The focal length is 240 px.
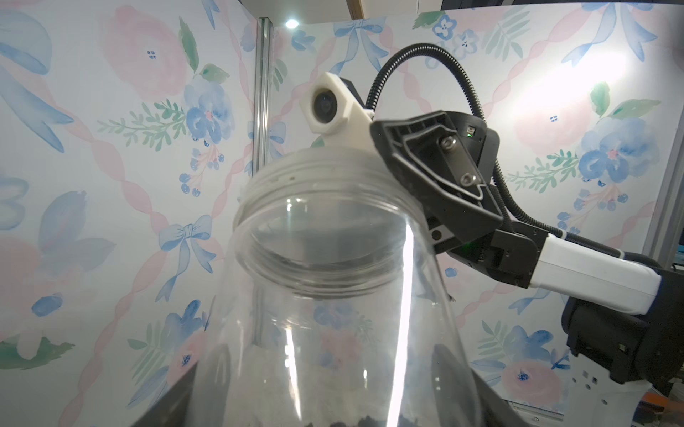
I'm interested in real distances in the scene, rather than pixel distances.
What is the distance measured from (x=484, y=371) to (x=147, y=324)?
84.4cm

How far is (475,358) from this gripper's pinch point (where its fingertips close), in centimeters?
76.1

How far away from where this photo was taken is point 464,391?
7.1cm

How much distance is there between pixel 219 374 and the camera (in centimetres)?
8.1

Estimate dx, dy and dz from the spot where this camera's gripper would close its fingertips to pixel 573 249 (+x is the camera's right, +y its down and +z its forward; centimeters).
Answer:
(22.2, -2.3, 12.8)

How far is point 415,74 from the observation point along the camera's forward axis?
619 mm

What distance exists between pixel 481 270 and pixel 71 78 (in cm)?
58.0

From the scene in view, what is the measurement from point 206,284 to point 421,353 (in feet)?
2.211

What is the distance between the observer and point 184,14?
0.485 meters

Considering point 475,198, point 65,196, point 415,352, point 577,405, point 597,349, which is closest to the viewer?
point 415,352

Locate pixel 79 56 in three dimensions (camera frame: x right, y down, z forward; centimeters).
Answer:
(-37.0, -21.8, 34.3)

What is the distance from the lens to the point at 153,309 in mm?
493

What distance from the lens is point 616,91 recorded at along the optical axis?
1.764 feet

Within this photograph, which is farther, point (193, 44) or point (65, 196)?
point (193, 44)

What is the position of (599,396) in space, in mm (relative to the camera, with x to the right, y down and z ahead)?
(385, 244, 349)

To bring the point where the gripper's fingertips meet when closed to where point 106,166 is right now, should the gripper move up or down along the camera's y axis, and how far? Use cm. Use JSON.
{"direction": "up", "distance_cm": 12.9}

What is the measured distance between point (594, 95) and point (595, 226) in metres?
0.284

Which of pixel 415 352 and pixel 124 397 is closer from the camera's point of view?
pixel 415 352

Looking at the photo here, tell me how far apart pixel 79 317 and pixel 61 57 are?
359 mm

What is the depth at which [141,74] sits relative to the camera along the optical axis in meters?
0.421

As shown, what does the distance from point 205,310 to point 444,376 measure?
68.8 cm

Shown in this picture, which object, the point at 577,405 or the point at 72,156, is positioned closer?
the point at 72,156

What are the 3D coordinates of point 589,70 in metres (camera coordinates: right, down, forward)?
(0.569, -0.312, 0.538)

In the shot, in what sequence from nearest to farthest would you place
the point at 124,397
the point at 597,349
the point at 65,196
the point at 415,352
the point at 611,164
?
the point at 415,352
the point at 597,349
the point at 65,196
the point at 124,397
the point at 611,164

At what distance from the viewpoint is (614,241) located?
573mm

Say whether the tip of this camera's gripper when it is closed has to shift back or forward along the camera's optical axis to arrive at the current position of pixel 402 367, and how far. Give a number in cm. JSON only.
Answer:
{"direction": "back", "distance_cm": 3.4}
